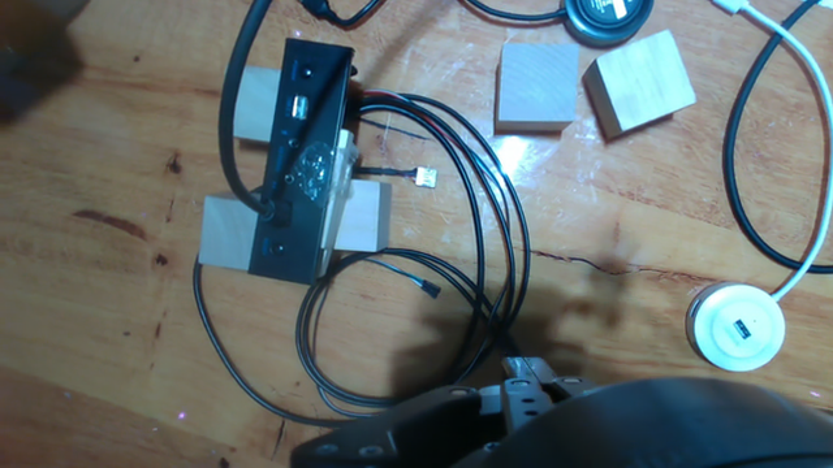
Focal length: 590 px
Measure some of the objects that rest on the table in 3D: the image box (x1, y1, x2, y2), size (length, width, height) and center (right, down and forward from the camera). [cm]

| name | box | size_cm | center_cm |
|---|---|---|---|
| wooden block | [583, 30, 696, 139] | [5.4, 5.0, 4.9] | [14.5, -9.6, 39.4] |

